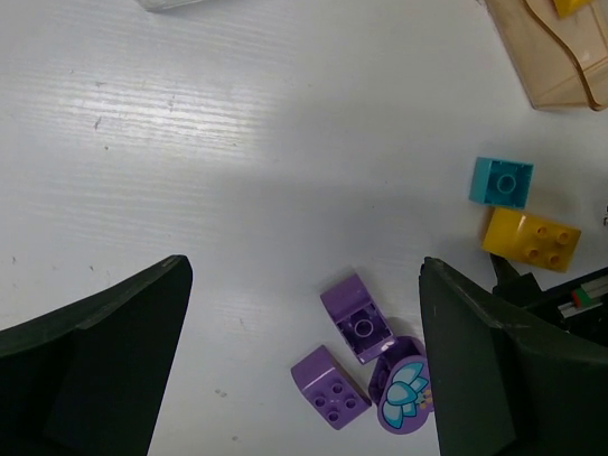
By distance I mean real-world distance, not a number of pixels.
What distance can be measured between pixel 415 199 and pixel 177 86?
18.0 cm

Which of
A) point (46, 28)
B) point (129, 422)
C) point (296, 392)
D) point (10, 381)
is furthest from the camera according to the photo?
point (296, 392)

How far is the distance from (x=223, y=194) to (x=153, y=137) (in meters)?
0.059

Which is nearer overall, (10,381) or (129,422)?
(10,381)

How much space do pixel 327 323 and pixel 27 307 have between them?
0.212 m

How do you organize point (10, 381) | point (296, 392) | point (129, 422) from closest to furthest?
point (10, 381) → point (129, 422) → point (296, 392)

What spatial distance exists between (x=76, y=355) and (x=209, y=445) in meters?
0.297

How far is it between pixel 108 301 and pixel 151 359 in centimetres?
2.5

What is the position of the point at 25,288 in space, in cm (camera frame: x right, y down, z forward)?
(-19.3, 4.2, 30.7)

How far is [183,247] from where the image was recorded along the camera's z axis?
308 millimetres

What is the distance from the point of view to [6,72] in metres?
0.277

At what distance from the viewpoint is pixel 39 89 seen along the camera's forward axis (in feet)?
0.921

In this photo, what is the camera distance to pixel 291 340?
32.9 centimetres

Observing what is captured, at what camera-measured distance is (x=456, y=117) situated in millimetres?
302

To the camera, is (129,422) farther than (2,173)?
No

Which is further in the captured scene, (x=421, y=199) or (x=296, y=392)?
(x=296, y=392)

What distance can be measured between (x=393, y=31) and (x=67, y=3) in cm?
20.8

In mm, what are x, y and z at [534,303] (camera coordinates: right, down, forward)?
(108, 35, 202)

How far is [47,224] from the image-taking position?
29.9 cm

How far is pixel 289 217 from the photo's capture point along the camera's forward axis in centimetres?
30.9

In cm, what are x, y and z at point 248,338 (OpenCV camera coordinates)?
(-4.1, 8.1, 32.6)

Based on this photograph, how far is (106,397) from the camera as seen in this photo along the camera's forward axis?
0.096 meters

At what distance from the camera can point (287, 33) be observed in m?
0.284
